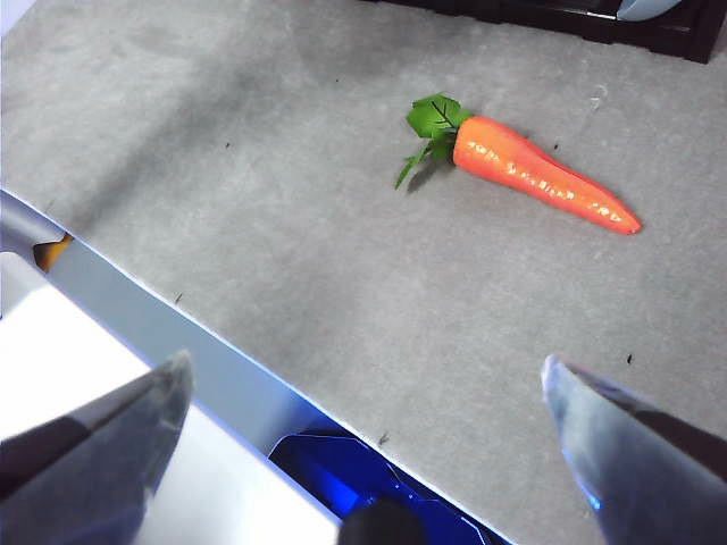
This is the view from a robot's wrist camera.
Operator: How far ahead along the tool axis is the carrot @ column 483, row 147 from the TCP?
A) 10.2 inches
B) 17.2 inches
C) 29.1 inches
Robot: A
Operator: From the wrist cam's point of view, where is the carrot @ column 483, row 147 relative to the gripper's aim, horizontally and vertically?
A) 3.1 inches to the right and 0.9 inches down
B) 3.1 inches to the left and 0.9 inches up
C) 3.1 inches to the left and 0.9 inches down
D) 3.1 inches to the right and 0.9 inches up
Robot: D
